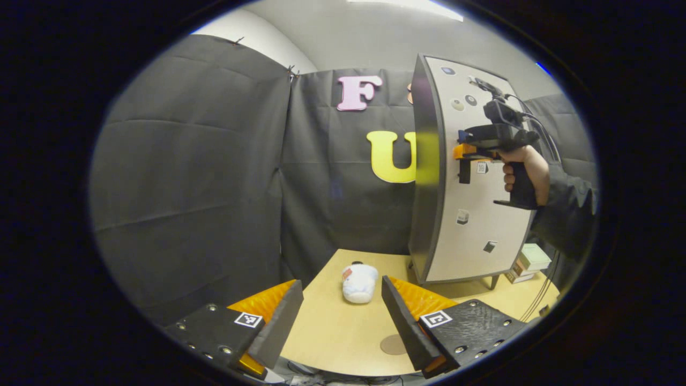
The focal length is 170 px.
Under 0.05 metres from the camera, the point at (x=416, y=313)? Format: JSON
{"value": false}
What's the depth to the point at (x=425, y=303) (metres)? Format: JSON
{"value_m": 0.079}
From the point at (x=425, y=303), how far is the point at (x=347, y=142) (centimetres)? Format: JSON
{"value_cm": 70.1}
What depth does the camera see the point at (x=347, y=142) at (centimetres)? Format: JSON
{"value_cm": 69.4}
